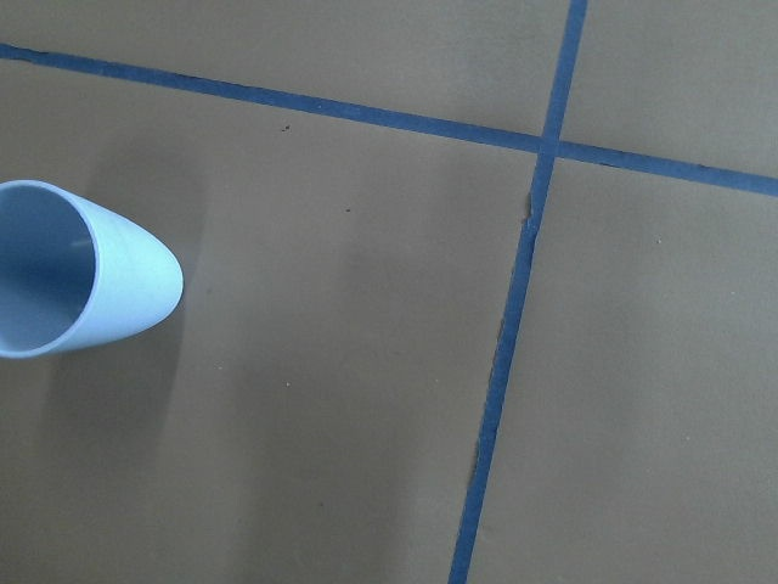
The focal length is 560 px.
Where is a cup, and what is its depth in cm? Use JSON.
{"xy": [114, 276], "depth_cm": 25.5}
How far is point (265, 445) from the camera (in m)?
0.338
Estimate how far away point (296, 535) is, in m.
0.334
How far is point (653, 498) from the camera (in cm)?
31.6
